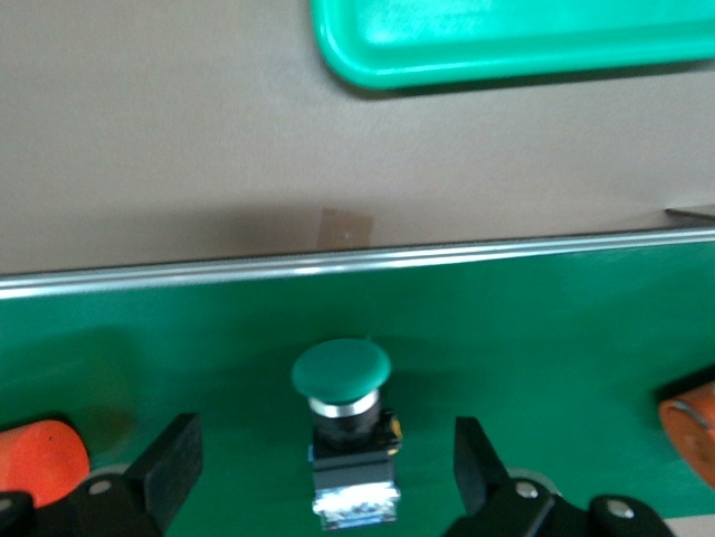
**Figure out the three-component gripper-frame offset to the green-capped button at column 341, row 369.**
right by 0.3 cm, up by 1.8 cm, forward by 1.5 cm

